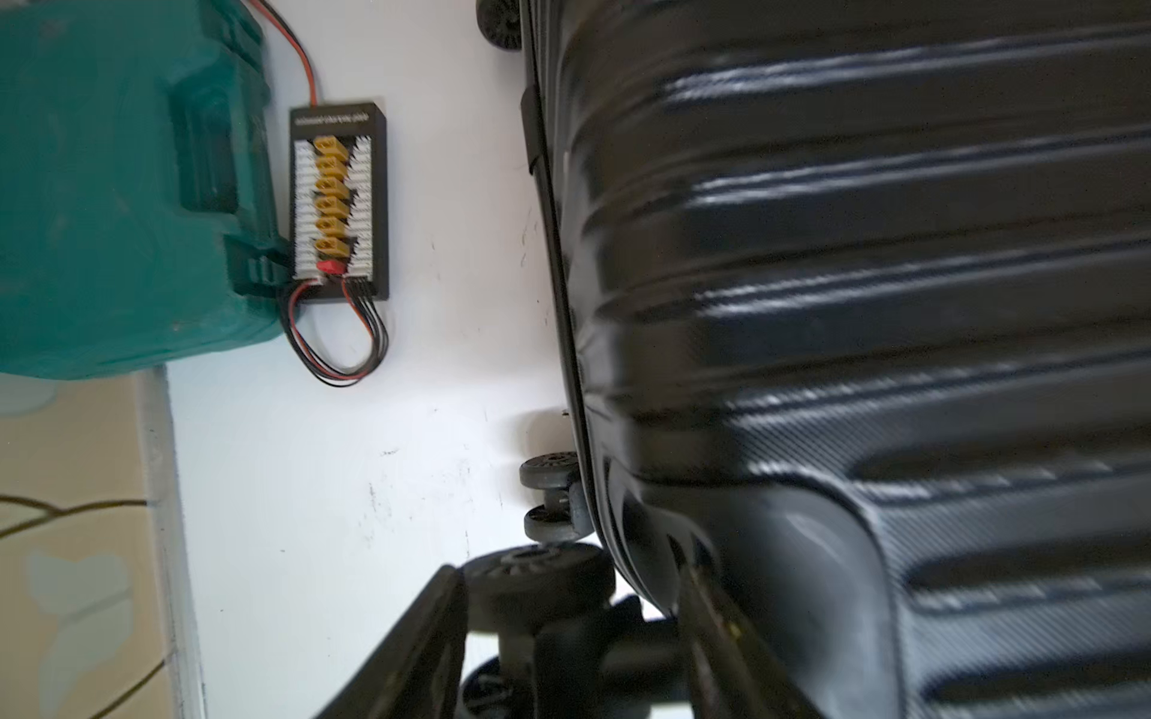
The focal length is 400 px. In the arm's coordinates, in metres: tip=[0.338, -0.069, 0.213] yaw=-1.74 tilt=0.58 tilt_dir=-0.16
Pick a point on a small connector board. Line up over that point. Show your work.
Small connector board: at (337, 133)
Spot straight below the gripper: (574, 562)
Error right in the picture: about -0.177 m
Error up in the picture: about 0.228 m
Picture right, in the arm's axes = (cos(yaw), sin(yaw)) = (cos(-1.74), sin(-1.74)) = (-0.168, -0.986)
Picture up, in the arm's axes = (-sin(yaw), cos(yaw)) = (0.986, -0.168)
Move = error right * picture right + error up * picture up = -0.177 * (-0.168, -0.986) + 0.228 * (0.986, -0.168) = (0.255, 0.136) m
New position = tip + move = (0.338, -0.069) + (0.255, 0.136) = (0.593, 0.067) m
Length of the move = sqrt(0.255^2 + 0.136^2) = 0.289 m
Lined up before moving (within 0.02 m)? 0.289 >= 0.02, so no
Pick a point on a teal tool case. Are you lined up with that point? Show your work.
Teal tool case: at (145, 250)
Spot straight below the gripper: (574, 562)
Error right in the picture: about -0.277 m
Error up in the picture: about 0.133 m
Picture right, in the arm's axes = (cos(yaw), sin(yaw)) = (cos(-1.74), sin(-1.74)) = (-0.168, -0.986)
Picture up, in the arm's axes = (-sin(yaw), cos(yaw)) = (0.986, -0.168)
Move = error right * picture right + error up * picture up = -0.277 * (-0.168, -0.986) + 0.133 * (0.986, -0.168) = (0.178, 0.251) m
New position = tip + move = (0.338, -0.069) + (0.178, 0.251) = (0.516, 0.182) m
Length of the move = sqrt(0.178^2 + 0.251^2) = 0.308 m
Lined up (within 0.02 m)? 0.308 >= 0.02, so no
